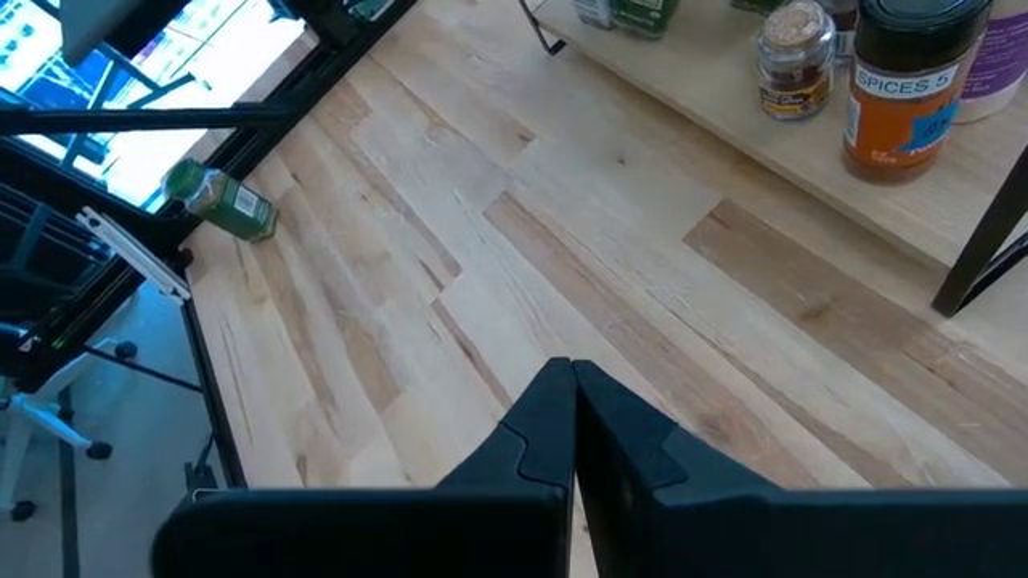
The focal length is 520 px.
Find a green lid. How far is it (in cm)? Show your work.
Pixel: (183, 179)
Edges: (168, 195), (199, 164)
Span in the image = √((199 − 168)² + (195 − 164)²) = 44 px
Actual span ≈ 4.4 cm
Distance from the camera = focal length × actual span / span in the image = 520 × 4.4 / 44 = 52.0 cm
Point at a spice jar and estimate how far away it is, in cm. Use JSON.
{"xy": [797, 32], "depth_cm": 27.4}
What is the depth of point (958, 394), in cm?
26.5
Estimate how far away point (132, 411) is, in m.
1.88
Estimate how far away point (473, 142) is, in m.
0.51
